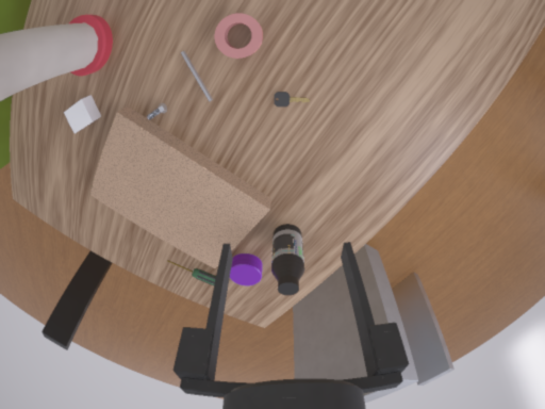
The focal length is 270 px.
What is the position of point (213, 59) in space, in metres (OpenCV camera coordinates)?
(-0.074, -0.181, 0.294)

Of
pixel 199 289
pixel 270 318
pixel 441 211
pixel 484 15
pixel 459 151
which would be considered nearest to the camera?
pixel 484 15

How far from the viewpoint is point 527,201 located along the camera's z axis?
4.514ft

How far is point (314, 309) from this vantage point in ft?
5.559

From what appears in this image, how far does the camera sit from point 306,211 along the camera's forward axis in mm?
420

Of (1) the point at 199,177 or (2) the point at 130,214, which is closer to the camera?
(1) the point at 199,177

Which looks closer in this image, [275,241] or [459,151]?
[275,241]

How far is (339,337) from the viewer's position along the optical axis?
1.351 metres

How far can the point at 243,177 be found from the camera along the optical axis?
38.9 centimetres

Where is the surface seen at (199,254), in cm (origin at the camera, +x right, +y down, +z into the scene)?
(-12.4, 8.4, 43.8)

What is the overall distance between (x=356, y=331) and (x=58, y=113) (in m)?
1.484

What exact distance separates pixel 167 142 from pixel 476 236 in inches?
82.03

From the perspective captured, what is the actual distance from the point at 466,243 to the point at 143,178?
2.072 meters

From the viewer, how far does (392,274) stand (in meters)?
1.770

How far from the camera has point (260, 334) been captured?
2.281m

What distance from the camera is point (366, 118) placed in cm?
33.2

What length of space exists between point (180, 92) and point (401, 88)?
0.294m
